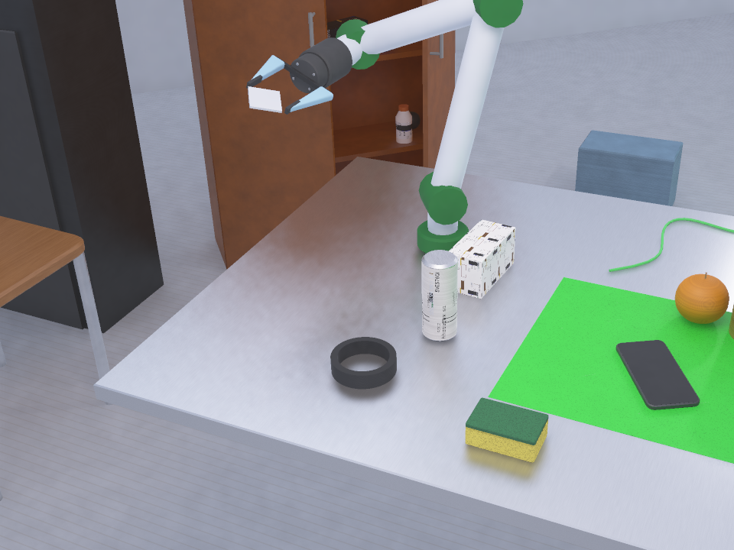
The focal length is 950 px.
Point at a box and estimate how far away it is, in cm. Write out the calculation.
Pixel: (484, 257)
Opposite edges: (462, 238), (502, 274)
Size in pixels = √((502 − 462)² + (274 − 238)²) = 54 px
Real size ≈ 9.3 cm
Depth = focal length × real size ÷ size in pixels = 950 × 9.3 ÷ 54 = 163.6 cm
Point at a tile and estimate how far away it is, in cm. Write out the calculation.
Pixel: (264, 99)
Opposite edges: (248, 97), (279, 101)
Size in pixels = √((279 − 248)² + (101 − 97)²) = 31 px
Real size ≈ 4.9 cm
Depth = focal length × real size ÷ size in pixels = 950 × 4.9 ÷ 31 = 150.2 cm
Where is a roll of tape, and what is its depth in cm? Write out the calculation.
Pixel: (363, 376)
Opposite edges: (331, 363), (396, 363)
Size in pixels = 396 − 331 = 65 px
Real size ≈ 9.3 cm
Depth = focal length × real size ÷ size in pixels = 950 × 9.3 ÷ 65 = 135.9 cm
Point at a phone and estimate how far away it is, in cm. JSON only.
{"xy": [657, 375], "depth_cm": 133.6}
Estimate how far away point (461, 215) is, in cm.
163.1
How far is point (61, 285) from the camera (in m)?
2.624
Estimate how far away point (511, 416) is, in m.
1.229
